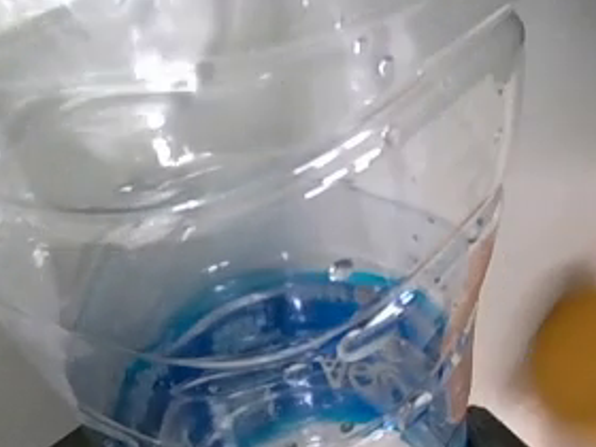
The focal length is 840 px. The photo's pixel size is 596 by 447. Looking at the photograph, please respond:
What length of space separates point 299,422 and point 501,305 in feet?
0.366

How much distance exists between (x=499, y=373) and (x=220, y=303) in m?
0.128

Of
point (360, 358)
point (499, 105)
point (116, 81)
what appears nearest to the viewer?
point (360, 358)

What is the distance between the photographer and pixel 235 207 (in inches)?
5.39

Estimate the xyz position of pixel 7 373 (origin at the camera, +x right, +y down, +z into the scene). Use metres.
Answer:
(-0.047, 0.024, 0.134)

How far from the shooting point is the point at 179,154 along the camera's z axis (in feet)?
0.429

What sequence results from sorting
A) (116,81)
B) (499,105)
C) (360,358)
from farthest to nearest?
(499,105) > (116,81) > (360,358)

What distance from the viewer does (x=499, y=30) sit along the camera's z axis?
16.3 centimetres

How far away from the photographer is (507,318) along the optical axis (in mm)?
203

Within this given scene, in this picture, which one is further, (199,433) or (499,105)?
(499,105)

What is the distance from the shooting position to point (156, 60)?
0.125 metres

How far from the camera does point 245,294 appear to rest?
10.1 centimetres

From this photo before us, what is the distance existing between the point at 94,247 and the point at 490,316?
10.6 centimetres

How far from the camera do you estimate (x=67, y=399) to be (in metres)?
0.141

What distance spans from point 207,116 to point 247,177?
0.48 inches

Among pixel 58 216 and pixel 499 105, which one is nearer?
pixel 58 216

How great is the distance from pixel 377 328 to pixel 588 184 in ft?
0.387

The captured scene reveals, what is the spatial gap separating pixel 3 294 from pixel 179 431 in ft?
0.138

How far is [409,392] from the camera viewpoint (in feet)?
0.337

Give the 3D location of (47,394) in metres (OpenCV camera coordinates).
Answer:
(-0.042, 0.029, 0.140)

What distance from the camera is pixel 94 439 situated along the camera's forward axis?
0.113 metres

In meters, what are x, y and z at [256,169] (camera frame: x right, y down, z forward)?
(-0.007, -0.008, 0.138)

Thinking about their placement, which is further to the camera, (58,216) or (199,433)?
(58,216)
